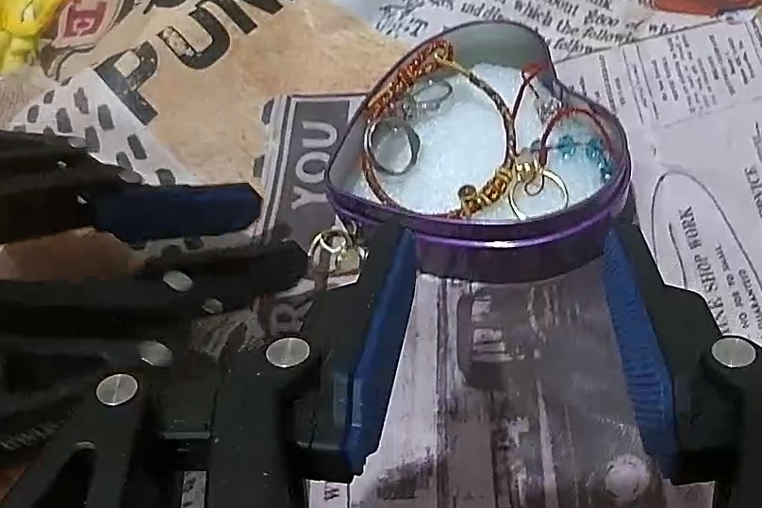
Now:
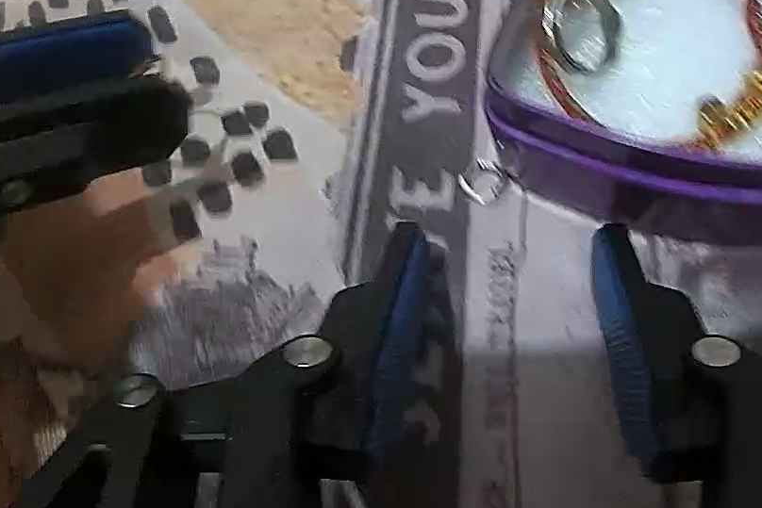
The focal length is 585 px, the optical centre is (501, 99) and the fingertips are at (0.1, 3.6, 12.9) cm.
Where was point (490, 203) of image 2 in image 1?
[342, 256]
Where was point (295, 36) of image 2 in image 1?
[223, 156]
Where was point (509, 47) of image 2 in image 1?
[348, 161]
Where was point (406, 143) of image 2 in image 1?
[293, 224]
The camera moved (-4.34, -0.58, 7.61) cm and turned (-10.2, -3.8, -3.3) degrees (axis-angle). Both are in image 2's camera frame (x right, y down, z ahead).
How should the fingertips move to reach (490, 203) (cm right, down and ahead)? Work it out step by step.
In image 1: (342, 256)
Lens distortion: too large to triangulate
Depth by eye: about 13.4 cm
Right of the camera = (x - centre x) * depth / focal length = (490 - 501) * 13.4 / 585 = -0.3 cm
Down from the camera = (y - centre y) * depth / focal length = (203 - 99) * 13.4 / 585 = 2.4 cm
From the fingertips = (right, down, depth) - fingertips = (-0.3, 2.4, 13.4) - (0.1, 3.6, 12.9) = (-0.4, -1.2, 0.5) cm
Between the fingers? maybe
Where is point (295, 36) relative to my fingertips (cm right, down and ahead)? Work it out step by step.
In image 1: (223, 156)
Lens distortion: too large to triangulate
Depth by eye: about 15.5 cm
Right of the camera: about -5.7 cm
Down from the camera: about -1.8 cm
From the fingertips = (right, down, depth) - fingertips = (-5.7, -1.8, 15.5) - (0.1, 3.6, 12.9) = (-5.8, -5.4, 2.6) cm
Between the fingers? no
